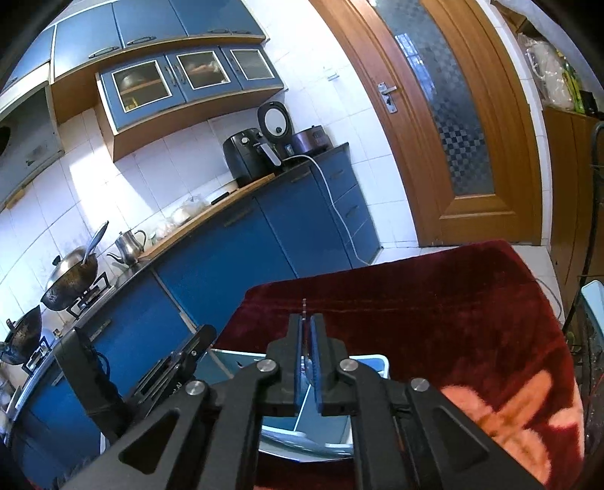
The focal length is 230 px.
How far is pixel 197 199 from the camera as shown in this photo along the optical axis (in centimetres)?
102.4

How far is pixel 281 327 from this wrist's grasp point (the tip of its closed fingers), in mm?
281

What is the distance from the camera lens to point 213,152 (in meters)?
1.212

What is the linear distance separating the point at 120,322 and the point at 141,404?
1.915 ft

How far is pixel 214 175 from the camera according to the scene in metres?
1.231

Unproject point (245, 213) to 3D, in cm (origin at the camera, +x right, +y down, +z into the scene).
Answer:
(-21.2, -18.1, 82.8)

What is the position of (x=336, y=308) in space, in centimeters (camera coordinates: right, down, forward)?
(5.7, 7.8, 37.8)

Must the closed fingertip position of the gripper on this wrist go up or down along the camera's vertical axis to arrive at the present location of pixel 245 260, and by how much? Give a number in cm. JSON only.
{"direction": "up", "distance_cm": 4.1}

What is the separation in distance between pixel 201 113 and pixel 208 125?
17.9 cm

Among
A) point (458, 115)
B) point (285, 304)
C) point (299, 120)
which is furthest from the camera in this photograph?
point (299, 120)

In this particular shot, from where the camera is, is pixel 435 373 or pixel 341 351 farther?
pixel 435 373

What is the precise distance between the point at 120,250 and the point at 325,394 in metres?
1.129

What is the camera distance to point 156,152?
0.969 m

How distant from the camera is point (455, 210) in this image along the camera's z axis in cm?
109.4

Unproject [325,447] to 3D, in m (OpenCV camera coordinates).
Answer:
(0.017, 0.141, 0.134)

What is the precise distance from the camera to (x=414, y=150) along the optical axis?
104.3 cm

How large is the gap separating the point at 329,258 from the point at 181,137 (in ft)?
3.592

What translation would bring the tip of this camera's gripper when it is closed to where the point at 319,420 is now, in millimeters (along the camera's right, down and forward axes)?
(13, 100, 35)

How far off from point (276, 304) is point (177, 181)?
101.9 centimetres

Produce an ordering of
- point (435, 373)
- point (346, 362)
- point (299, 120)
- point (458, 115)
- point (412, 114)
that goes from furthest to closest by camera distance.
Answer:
point (299, 120) → point (412, 114) → point (458, 115) → point (435, 373) → point (346, 362)

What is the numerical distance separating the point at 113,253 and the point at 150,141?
0.620 metres

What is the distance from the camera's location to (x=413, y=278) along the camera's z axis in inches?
13.79

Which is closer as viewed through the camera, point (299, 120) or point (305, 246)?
point (305, 246)

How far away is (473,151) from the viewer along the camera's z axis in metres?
0.845

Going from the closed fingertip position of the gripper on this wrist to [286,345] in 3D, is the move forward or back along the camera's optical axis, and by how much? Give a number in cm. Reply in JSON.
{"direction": "back", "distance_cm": 3.5}

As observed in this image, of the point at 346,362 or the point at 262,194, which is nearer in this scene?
the point at 346,362

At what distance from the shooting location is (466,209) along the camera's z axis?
1049 millimetres
